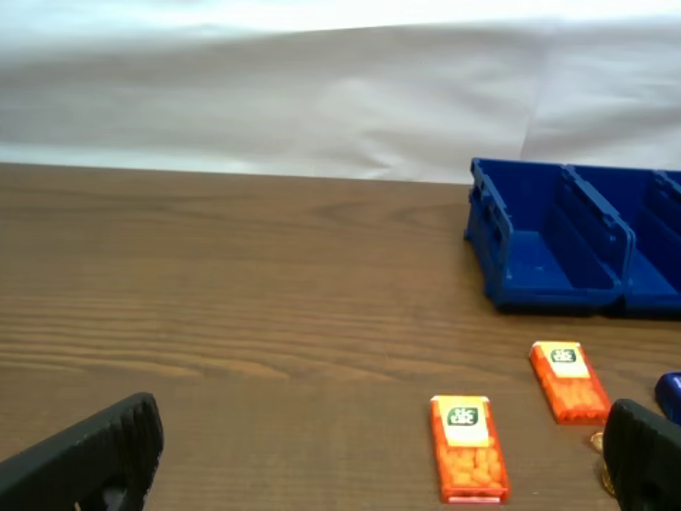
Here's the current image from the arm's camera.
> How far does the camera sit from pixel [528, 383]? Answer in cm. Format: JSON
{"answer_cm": 31.9}
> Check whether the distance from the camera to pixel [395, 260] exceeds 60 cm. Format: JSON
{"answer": false}
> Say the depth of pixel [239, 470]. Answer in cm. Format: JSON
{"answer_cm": 26.6}
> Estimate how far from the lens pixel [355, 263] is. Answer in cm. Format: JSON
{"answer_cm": 44.7}
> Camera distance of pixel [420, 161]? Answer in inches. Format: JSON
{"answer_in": 23.5}
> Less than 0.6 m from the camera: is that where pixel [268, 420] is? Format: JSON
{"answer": true}
